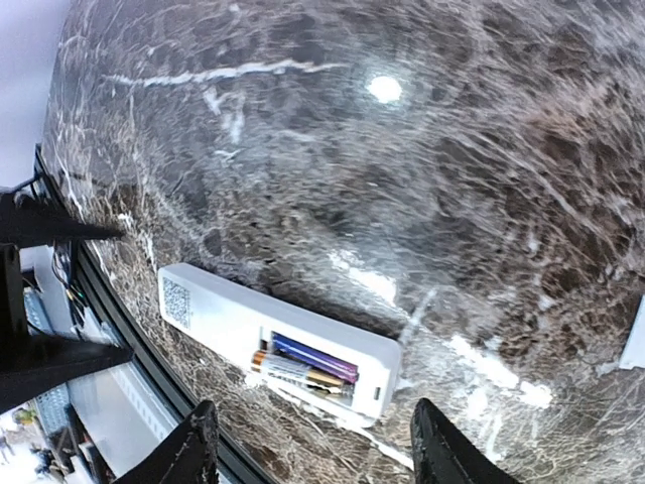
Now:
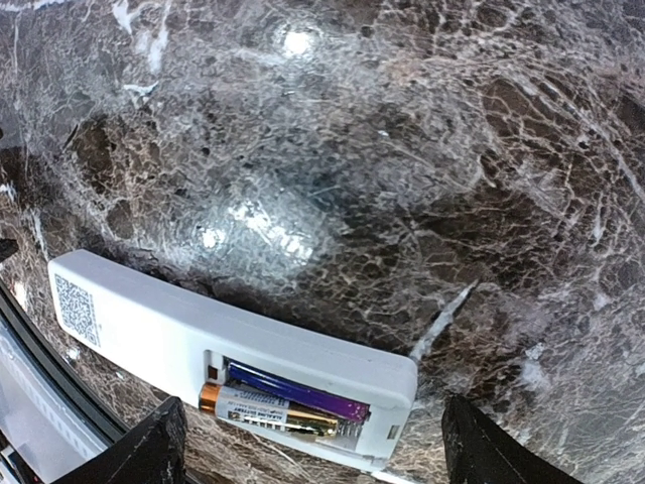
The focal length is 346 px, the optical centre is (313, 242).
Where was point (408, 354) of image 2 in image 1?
[397, 339]
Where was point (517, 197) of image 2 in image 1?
[463, 222]
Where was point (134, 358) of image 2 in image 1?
[213, 336]
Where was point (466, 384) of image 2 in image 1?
[441, 367]
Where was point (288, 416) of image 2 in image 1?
[308, 377]
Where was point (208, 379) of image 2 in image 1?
[260, 349]
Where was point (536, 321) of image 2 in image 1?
[490, 317]
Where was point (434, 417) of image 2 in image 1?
[420, 395]
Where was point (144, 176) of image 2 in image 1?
[230, 213]
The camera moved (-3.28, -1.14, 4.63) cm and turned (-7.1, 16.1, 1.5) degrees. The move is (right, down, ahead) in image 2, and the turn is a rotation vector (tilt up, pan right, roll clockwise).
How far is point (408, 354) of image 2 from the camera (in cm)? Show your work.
Match in image 1: (397, 339)
Lens distortion: too large to triangulate
Depth by eye ≈ 9.8 cm
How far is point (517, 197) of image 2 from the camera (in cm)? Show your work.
Match in image 1: (463, 222)
Lens distortion: too large to triangulate
Depth by eye ≈ 7.7 cm
